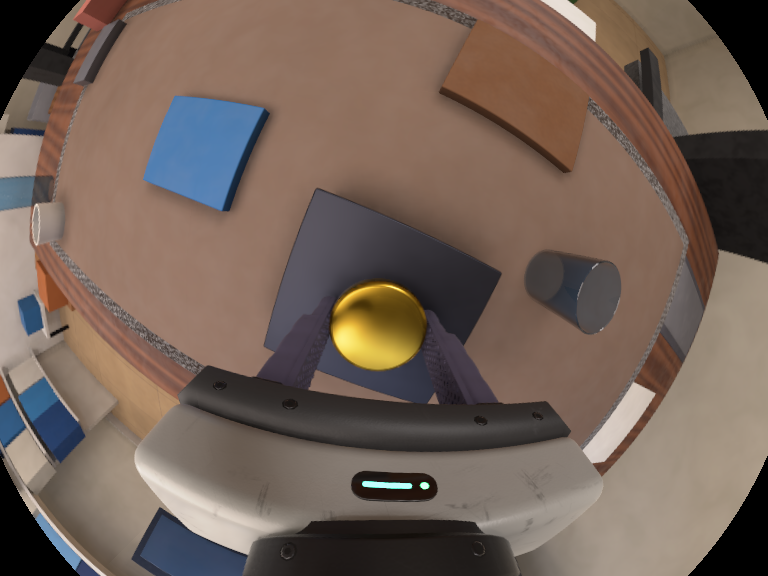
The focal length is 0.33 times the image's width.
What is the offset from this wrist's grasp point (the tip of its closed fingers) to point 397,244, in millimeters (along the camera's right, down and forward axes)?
(16, -57, -14)

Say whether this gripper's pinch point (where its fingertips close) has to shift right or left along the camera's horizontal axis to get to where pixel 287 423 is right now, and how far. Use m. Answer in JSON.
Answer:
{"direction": "left", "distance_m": 0.020}

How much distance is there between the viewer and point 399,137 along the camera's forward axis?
0.737ft

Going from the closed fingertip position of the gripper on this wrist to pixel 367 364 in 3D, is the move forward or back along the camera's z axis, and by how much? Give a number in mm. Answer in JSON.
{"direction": "back", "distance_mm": 28}

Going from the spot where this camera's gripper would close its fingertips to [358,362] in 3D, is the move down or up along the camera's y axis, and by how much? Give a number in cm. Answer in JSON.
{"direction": "down", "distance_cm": 3.1}

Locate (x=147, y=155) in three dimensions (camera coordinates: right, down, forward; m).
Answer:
(-0.331, -0.185, 0.206)

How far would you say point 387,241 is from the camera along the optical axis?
19.2 cm

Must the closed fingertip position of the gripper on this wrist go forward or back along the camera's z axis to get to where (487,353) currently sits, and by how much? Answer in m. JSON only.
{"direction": "forward", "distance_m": 0.082}

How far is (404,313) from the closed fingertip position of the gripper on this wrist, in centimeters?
4.2

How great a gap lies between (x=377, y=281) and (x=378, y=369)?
6.6 centimetres

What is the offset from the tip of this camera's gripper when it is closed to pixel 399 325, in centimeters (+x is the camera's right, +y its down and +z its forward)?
(1.6, 0.2, -3.5)

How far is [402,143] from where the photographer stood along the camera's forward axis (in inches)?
8.91

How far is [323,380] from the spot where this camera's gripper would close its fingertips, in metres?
0.142

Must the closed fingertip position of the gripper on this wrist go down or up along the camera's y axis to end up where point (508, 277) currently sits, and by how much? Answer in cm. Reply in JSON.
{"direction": "up", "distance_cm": 3.6}

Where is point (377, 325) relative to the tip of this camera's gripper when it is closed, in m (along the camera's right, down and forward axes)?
(0.001, 0.002, -0.036)

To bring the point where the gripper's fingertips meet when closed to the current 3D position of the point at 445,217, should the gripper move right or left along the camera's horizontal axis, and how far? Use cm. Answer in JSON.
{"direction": "right", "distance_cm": 6.9}

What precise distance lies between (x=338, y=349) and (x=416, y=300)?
65 mm

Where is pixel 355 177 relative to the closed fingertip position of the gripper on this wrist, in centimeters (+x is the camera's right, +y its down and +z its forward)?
(-2.3, -13.4, 2.7)

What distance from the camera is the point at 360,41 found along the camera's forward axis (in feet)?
0.621

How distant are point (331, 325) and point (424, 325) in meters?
0.065
